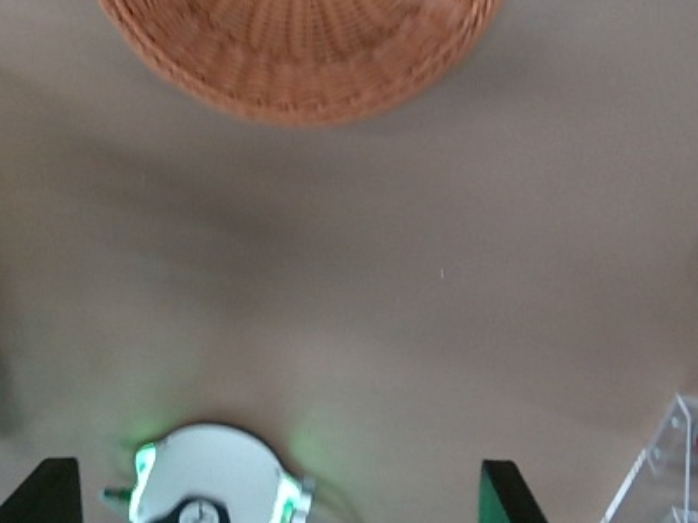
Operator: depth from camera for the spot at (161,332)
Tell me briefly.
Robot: Maybe 0.672 m.
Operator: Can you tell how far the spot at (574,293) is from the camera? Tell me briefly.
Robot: Somewhere near 0.603 m.
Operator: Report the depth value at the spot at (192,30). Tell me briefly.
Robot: 0.492 m or so.
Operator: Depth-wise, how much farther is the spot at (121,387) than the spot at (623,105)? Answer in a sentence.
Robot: The spot at (121,387) is 0.203 m farther back.
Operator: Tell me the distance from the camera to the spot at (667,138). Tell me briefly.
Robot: Roughly 0.523 m from the viewpoint.
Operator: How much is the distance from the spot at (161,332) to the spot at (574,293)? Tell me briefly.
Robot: Roughly 0.395 m in a straight line.
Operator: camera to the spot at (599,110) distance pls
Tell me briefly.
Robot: Estimated at 0.517 m.
